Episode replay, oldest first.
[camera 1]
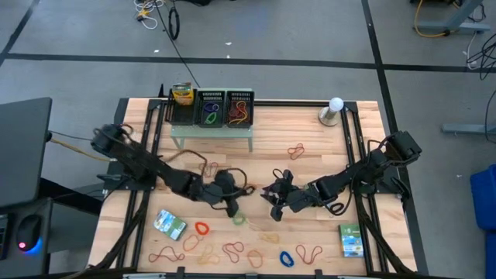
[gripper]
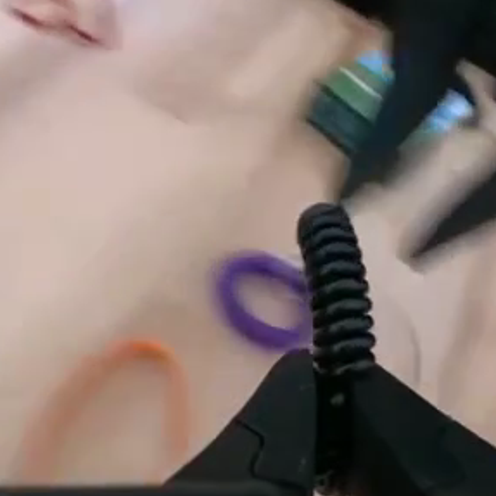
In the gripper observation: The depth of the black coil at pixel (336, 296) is 4 inches.
